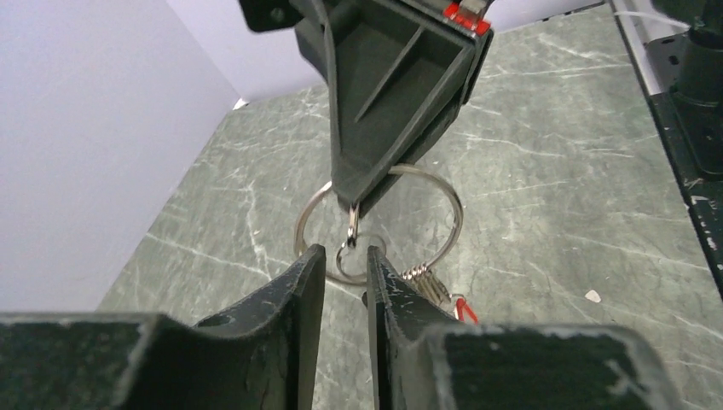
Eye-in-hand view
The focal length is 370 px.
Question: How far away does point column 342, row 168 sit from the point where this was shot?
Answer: Approx. 14.7 centimetres.

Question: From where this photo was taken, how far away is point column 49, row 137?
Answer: Approx. 51.1 centimetres.

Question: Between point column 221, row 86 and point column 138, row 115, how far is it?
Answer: Approx. 21.4 centimetres.

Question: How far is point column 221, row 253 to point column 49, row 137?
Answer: Approx. 29.5 centimetres.

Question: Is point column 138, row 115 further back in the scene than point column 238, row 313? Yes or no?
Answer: Yes.

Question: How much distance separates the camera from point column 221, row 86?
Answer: Approx. 79.6 centimetres.

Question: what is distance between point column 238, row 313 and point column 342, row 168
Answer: Approx. 7.9 centimetres.

